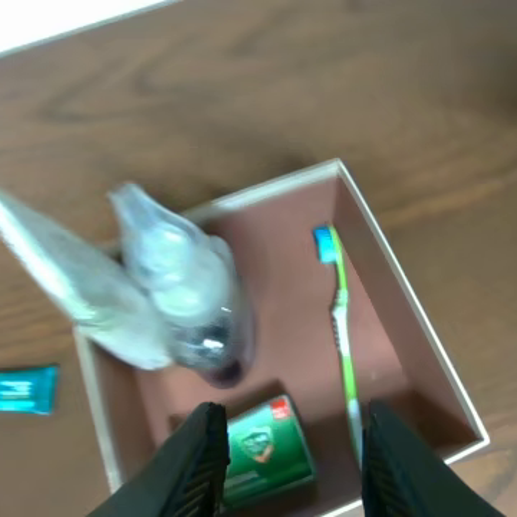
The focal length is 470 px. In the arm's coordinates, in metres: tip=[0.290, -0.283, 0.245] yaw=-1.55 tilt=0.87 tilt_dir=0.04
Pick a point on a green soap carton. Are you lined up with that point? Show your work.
Green soap carton: at (272, 445)
Spot straight below the gripper: (285, 453)
Offset right in the image ≈ -0.009 m
Offset up in the image ≈ 0.004 m
Image right, in the arm's axes = (cos(yaw), sin(yaw)) = (cos(-1.55), sin(-1.55)) = (0.021, -1.000)
Image up, in the arm's axes = (-sin(yaw), cos(yaw)) = (1.000, 0.021)
Move = offset right * image right + offset up * image up = -0.009 * (0.021, -1.000) + 0.004 * (1.000, 0.021) = (0.004, 0.009) m
Target = tip + move = (0.290, -0.283) + (0.004, 0.009) = (0.294, -0.274) m
Distance to move = sqrt(0.004^2 + 0.009^2) = 0.010 m
Lined up (within 0.02 m)? 0.010 < 0.02, so yes
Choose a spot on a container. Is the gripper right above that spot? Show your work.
Container: at (282, 273)
Spot straight below the gripper: (285, 453)
Offset right in the image ≈ -0.004 m
Offset up in the image ≈ 0.134 m
Image right, in the arm's axes = (cos(yaw), sin(yaw)) = (cos(-1.55), sin(-1.55)) = (0.021, -1.000)
Image up, in the arm's axes = (-sin(yaw), cos(yaw)) = (1.000, 0.021)
Move = offset right * image right + offset up * image up = -0.004 * (0.021, -1.000) + 0.134 * (1.000, 0.021) = (0.134, 0.007) m
Target = tip + move = (0.290, -0.283) + (0.134, 0.007) = (0.424, -0.276) m
Distance to move = sqrt(0.134^2 + 0.007^2) = 0.134 m
Lined up (within 0.02 m)? 0.134 >= 0.02, so no
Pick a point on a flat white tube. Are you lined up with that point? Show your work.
Flat white tube: at (35, 252)
Spot straight below the gripper: (285, 453)
Offset right in the image ≈ -0.097 m
Offset up in the image ≈ 0.066 m
Image right, in the arm's axes = (cos(yaw), sin(yaw)) = (cos(-1.55), sin(-1.55)) = (0.021, -1.000)
Image up, in the arm's axes = (-sin(yaw), cos(yaw)) = (1.000, 0.021)
Move = offset right * image right + offset up * image up = -0.097 * (0.021, -1.000) + 0.066 * (1.000, 0.021) = (0.064, 0.098) m
Target = tip + move = (0.290, -0.283) + (0.064, 0.098) = (0.354, -0.185) m
Distance to move = sqrt(0.064^2 + 0.098^2) = 0.117 m
Lined up (within 0.02 m)? 0.117 >= 0.02, so no
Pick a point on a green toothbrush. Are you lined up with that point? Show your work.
Green toothbrush: at (343, 345)
Spot straight below the gripper: (285, 453)
Offset right in the image ≈ 0.043 m
Offset up in the image ≈ 0.075 m
Image right, in the arm's axes = (cos(yaw), sin(yaw)) = (cos(-1.55), sin(-1.55)) = (0.021, -1.000)
Image up, in the arm's axes = (-sin(yaw), cos(yaw)) = (1.000, 0.021)
Move = offset right * image right + offset up * image up = 0.043 * (0.021, -1.000) + 0.075 * (1.000, 0.021) = (0.076, -0.041) m
Target = tip + move = (0.290, -0.283) + (0.076, -0.041) = (0.366, -0.324) m
Distance to move = sqrt(0.076^2 + (-0.041)^2) = 0.086 m
Lined up (within 0.02 m)? 0.086 >= 0.02, so no
